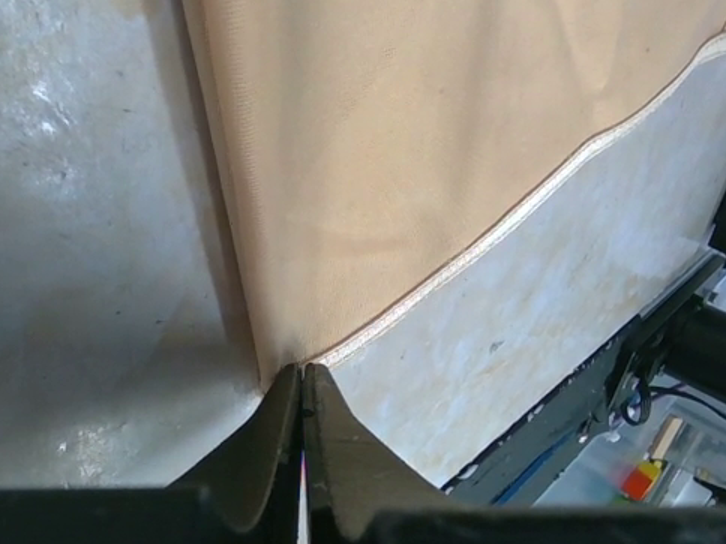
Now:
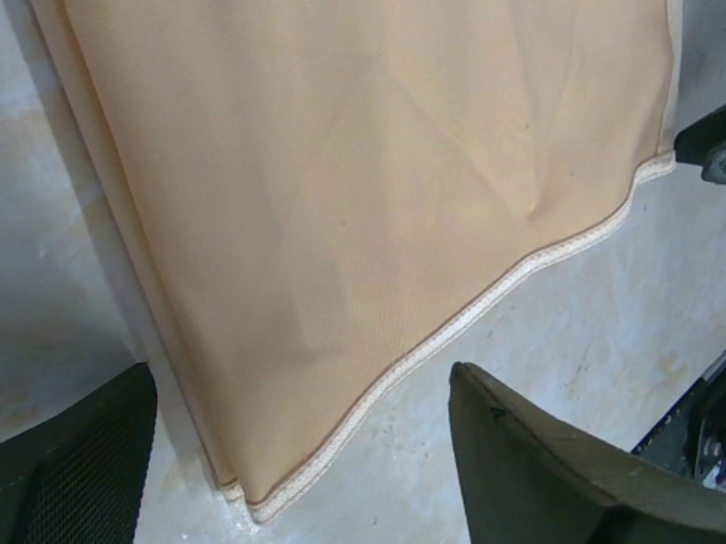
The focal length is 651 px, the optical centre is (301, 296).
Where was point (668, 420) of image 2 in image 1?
[608, 345]
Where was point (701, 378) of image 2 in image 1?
[638, 314]
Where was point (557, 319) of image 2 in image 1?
[593, 191]
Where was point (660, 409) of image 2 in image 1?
[608, 332]
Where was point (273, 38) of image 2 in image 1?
out of view
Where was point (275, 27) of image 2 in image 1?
out of view
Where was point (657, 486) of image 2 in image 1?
on the gripper
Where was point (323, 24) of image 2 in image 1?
out of view
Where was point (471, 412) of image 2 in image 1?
on the gripper
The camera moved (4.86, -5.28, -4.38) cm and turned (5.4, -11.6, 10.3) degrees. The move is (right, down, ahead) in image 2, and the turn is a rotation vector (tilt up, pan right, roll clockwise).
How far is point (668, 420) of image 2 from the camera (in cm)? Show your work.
Match in image 1: (608, 345)
Lens distortion: small
Corrected for the turn = (608, 345) rotated by (-5.4, 11.6, -10.3) degrees = (802, 341)
Parallax in x = 802 - 668 = 134 px
Pixels from centre = 802 - 301 = 501 px
Depth = (focal length * move right - pixels from centre * move ahead) / parallax = (651 * 4.86 - 501 * (-4.38)) / 134 = (3163.86 - (-2194.38)) / 134 = 5358.24 / 134 = 40.0 cm
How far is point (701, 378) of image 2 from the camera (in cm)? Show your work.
Match in image 1: (638, 314)
Lens distortion: small
Corrected for the turn = (638, 314) rotated by (-5.4, 11.6, -10.3) degrees = (832, 300)
Parallax in x = 832 - 701 = 131 px
Pixels from centre = 832 - 301 = 531 px
Depth = (focal length * move right - pixels from centre * move ahead) / parallax = (651 * 4.86 - 531 * (-4.38)) / 131 = (3163.86 - (-2325.78)) / 131 = 5489.64 / 131 = 41.9 cm
